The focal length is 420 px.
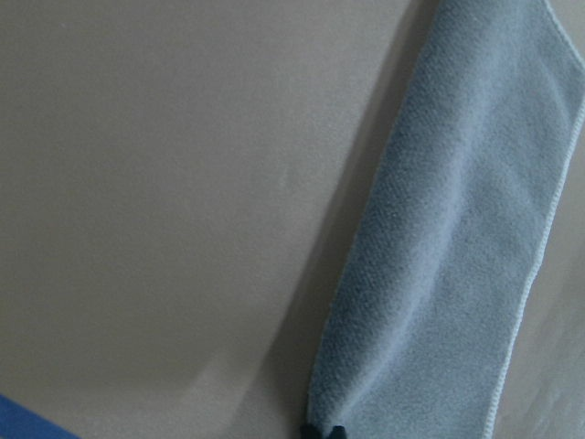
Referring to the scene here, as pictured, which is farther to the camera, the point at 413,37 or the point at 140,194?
the point at 413,37

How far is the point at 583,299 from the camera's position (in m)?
0.261

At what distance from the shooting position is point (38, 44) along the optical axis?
129mm

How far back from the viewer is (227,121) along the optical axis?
0.156 m

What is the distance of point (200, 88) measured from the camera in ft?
0.497

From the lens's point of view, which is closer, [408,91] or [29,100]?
[29,100]

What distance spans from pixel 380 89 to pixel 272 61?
0.169 ft

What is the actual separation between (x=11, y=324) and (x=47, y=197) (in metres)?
0.040

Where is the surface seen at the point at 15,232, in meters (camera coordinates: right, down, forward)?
(-0.084, 0.003, 0.128)

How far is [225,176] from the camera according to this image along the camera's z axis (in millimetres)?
157

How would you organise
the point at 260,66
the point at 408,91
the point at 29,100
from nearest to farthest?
the point at 29,100
the point at 260,66
the point at 408,91

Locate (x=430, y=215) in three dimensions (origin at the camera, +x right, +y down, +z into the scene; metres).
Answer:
(0.061, -0.003, 0.187)

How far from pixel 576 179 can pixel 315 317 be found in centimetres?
18.8

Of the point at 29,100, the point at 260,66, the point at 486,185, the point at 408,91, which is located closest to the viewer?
the point at 29,100

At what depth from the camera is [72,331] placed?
137 mm

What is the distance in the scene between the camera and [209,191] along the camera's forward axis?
154 mm

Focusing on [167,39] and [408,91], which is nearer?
[167,39]

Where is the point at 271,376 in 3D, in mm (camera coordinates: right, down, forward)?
(-9, 61, 168)

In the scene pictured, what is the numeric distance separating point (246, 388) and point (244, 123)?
3.99 inches

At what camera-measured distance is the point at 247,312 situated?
163 mm

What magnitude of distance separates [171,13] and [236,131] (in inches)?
1.77

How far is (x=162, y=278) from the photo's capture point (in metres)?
0.148

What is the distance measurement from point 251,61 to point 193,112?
30 millimetres
